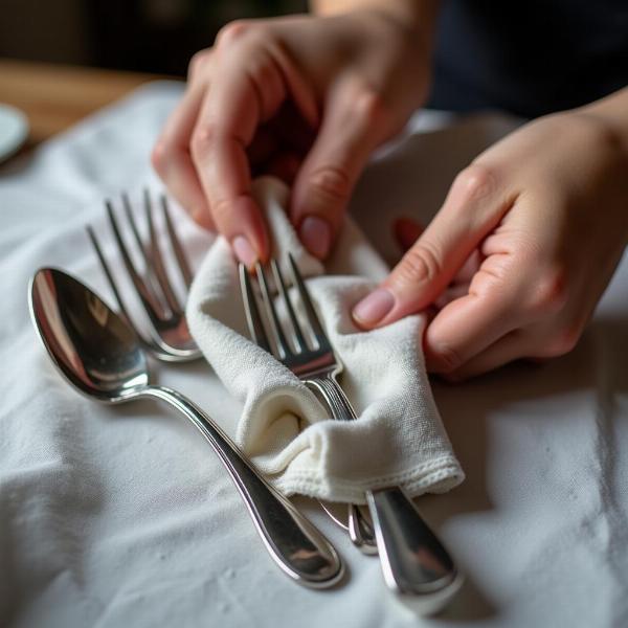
Q1. Determine the physical width of the folded napkin @ (366, 378). Tell me briefly.
A1. About 91 mm.

Q2. The fork @ (162, 293) and the silverware @ (387, 507): distance? Tell me briefly.
A2. Just about 191 mm.

Q3. How much does the fork @ (162, 293) measure along its longest side? Tell me briefly.
A3. Probably 204 mm.

Q4. Could you check which is nearer to the camera, the fork @ (162, 293) or the folded napkin @ (366, 378)? Tell me briefly.
A4. The folded napkin is closer to the camera.

